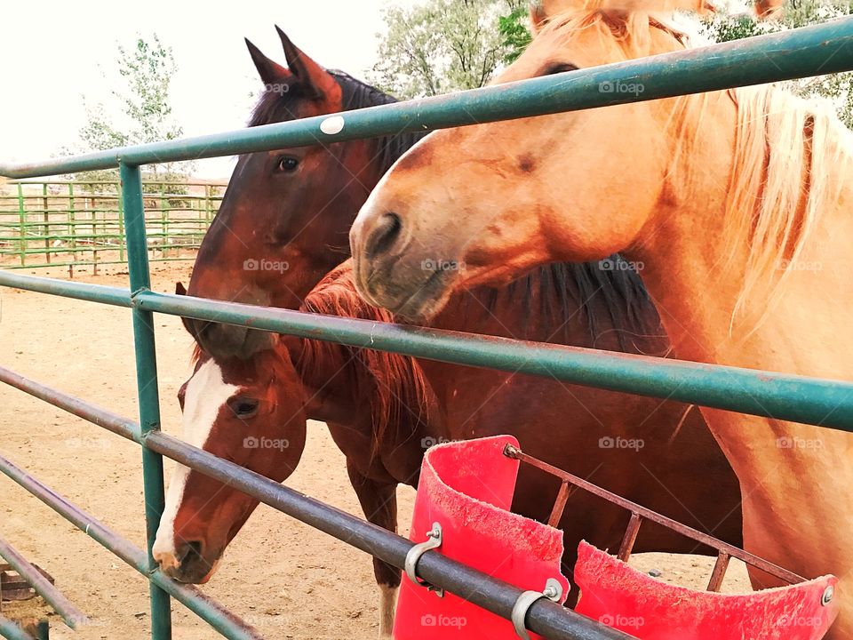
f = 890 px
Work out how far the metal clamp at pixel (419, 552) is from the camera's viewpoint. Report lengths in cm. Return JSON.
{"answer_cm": 104.9}

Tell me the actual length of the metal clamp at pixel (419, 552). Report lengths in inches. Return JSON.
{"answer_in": 3.0}

